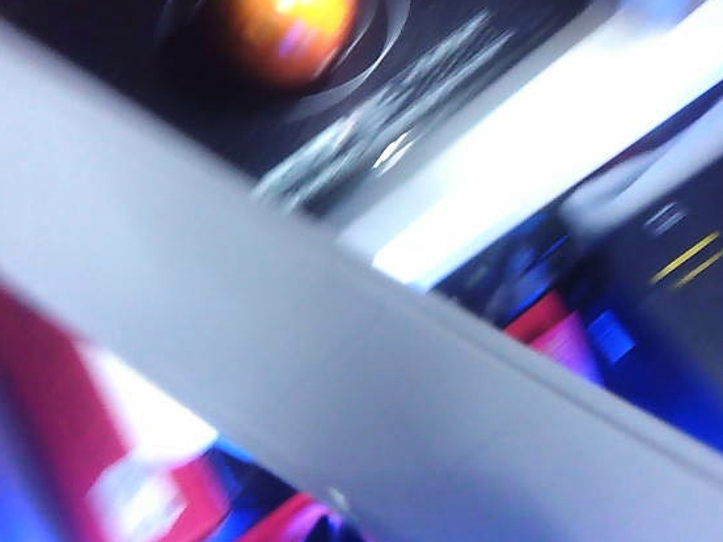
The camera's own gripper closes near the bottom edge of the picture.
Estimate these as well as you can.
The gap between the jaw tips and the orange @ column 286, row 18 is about 12.5 in.
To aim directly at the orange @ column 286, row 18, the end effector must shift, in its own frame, up.
